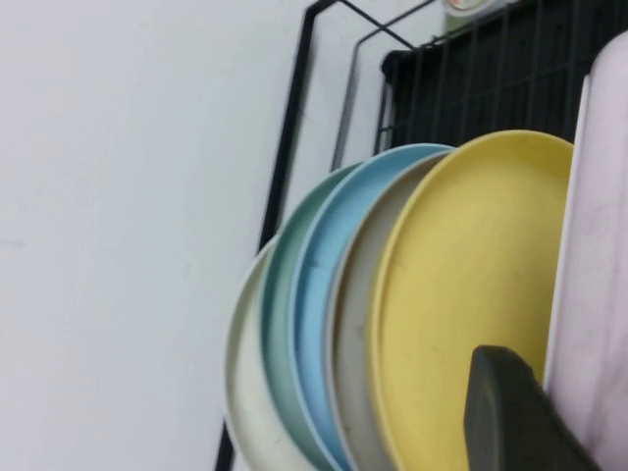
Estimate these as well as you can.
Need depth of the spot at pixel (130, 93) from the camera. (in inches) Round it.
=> Around 16 in
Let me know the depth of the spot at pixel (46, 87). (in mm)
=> Around 371 mm
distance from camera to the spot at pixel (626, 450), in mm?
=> Around 93 mm
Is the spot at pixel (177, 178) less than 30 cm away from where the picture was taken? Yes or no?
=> No
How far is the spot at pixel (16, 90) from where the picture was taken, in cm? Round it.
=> Around 36 cm
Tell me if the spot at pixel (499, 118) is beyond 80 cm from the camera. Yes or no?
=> No
